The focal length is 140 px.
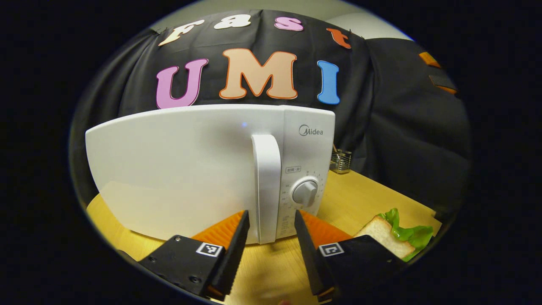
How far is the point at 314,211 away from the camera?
0.603ft

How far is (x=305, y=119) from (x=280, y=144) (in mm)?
42

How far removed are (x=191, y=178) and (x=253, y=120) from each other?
0.095 metres

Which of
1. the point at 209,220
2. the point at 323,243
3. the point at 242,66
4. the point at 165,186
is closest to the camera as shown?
the point at 323,243

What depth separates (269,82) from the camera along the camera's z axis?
0.498 m

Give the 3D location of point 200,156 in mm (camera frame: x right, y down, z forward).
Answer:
(-67, 1, 120)

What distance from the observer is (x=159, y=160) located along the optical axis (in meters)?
0.108

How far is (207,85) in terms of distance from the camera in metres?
0.452

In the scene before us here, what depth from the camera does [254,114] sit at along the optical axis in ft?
0.409

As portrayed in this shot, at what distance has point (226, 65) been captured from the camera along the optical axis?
433 millimetres

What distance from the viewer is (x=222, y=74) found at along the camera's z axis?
44.7cm

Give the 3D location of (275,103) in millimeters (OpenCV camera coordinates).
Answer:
(27, -248, 542)

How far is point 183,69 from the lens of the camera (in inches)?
15.85

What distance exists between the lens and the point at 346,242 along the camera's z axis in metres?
0.062

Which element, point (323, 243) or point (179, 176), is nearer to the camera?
point (323, 243)

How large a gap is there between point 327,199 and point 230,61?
68.4cm

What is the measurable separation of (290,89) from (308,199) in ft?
1.783

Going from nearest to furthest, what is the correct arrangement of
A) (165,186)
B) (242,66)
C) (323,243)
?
(323,243), (165,186), (242,66)

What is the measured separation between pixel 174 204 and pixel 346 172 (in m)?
0.611

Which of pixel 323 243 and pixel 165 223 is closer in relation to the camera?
pixel 323 243

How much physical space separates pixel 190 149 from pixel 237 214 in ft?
0.292

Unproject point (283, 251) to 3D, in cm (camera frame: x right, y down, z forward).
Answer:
(2.4, 18.7, 17.5)
